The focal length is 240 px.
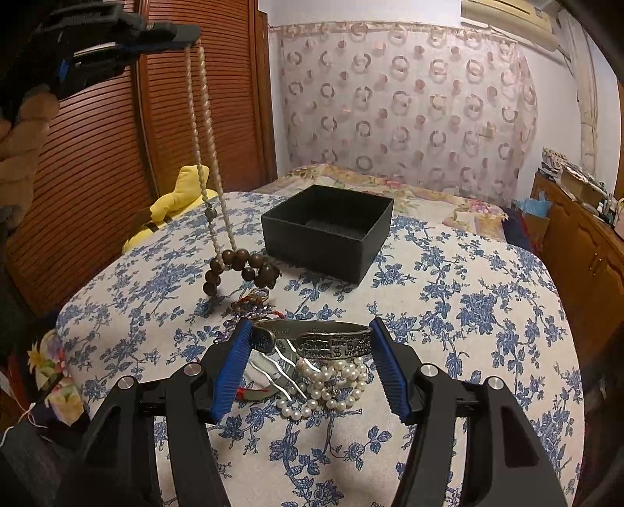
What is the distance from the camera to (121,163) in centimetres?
61.9

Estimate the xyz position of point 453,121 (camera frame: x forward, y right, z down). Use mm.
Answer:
(1427, 1147, -1136)

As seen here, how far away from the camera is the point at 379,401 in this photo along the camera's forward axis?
0.15 m

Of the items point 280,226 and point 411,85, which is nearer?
point 280,226

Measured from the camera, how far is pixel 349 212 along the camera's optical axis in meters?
0.35

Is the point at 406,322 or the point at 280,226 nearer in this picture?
the point at 406,322

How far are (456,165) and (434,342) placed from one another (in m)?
2.01

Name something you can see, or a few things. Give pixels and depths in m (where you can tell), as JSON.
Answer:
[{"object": "brown wooden bead bracelet", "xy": [242, 267]}, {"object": "open black box", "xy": [327, 230]}, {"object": "blue-flowered cloth", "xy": [468, 312], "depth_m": 0.212}, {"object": "engraved silver cuff bangle", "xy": [332, 341]}, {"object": "long cream bead necklace", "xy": [207, 116]}]

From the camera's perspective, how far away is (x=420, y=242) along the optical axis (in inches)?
12.64

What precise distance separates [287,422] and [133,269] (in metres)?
0.32

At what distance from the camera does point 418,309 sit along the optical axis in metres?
0.22

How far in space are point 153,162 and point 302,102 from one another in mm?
1675

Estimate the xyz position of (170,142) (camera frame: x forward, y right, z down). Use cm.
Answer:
(75.5, -56.3, -48.5)

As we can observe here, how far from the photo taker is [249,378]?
0.17 m

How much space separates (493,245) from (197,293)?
435 mm

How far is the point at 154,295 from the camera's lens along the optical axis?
25.5 centimetres

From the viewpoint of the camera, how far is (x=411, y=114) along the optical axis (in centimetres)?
156.0

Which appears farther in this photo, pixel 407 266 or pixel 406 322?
pixel 407 266
